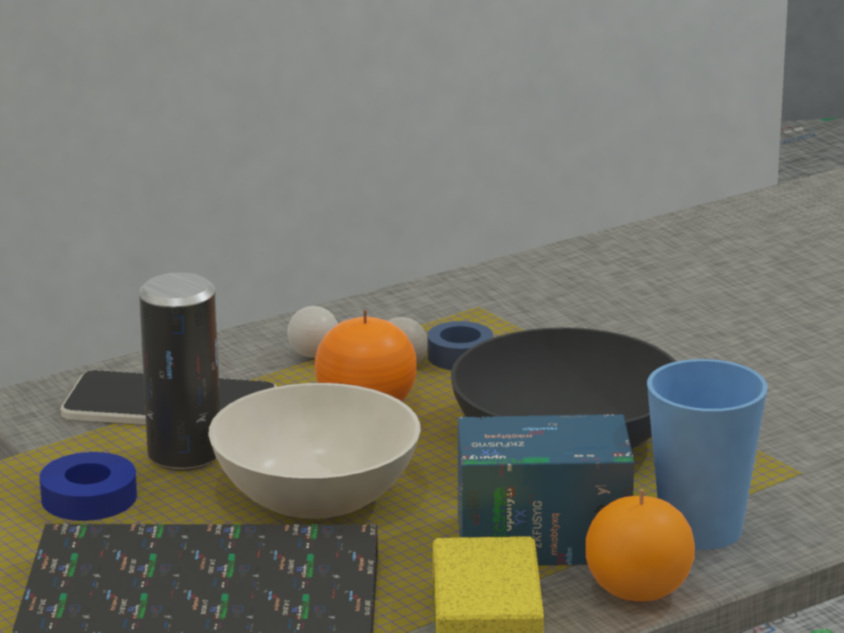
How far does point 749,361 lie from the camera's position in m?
1.997

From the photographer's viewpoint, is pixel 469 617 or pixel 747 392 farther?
pixel 747 392

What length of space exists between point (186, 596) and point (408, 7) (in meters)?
0.846

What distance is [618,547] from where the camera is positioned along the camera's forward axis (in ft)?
5.364

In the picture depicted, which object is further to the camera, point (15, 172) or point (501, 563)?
point (15, 172)

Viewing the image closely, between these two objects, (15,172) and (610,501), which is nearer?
(610,501)

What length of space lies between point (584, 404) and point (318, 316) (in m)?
0.222

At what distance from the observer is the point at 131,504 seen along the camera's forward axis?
1787 millimetres

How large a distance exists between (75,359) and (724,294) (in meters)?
0.572

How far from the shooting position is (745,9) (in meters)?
2.551

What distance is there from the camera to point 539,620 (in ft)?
5.187

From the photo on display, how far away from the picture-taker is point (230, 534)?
169.9cm

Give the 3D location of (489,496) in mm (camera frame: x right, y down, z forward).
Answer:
(44, 117, 1687)

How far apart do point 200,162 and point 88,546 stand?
643mm

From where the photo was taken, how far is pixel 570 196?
8.235ft

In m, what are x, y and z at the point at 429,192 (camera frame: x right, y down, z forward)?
(0.007, -0.116, 2.413)

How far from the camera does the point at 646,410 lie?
1885 mm
